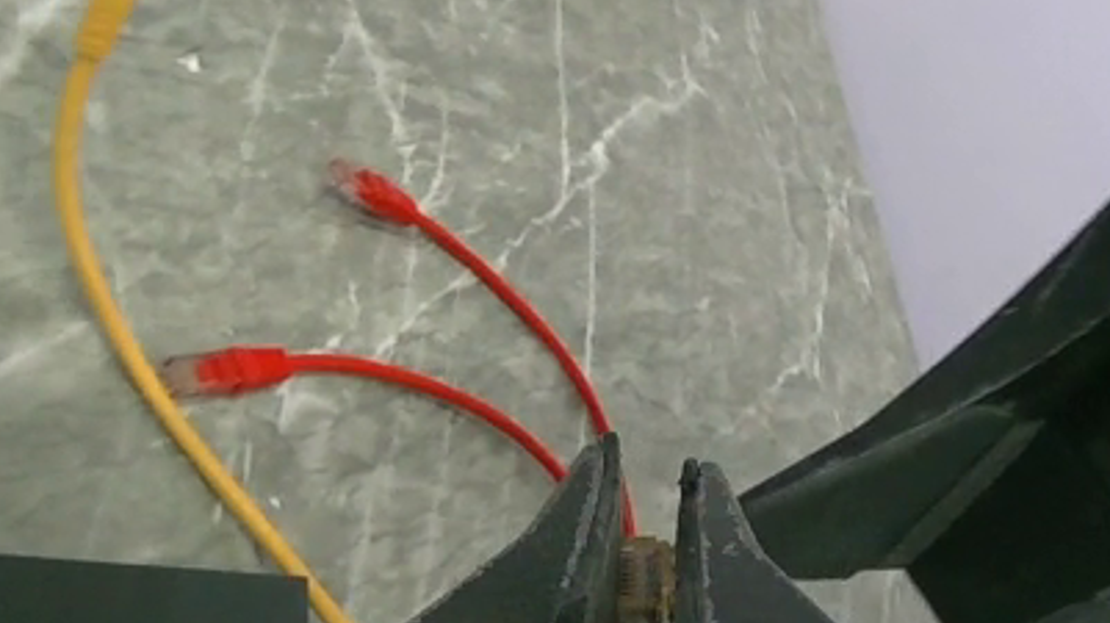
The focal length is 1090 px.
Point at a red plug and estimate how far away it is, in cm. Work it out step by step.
Location: (239, 369)
Edge pixels: (163, 382), (289, 362)
Apparent span = sqrt((289 - 163)**2 + (382 - 362)**2) = 128 px
Actual span ~ 4.2 cm
Distance = focal length * actual span / apparent span = 1090 * 4.2 / 128 = 35.8 cm
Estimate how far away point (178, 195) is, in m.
0.359
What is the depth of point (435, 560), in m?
0.399
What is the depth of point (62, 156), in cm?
32.9
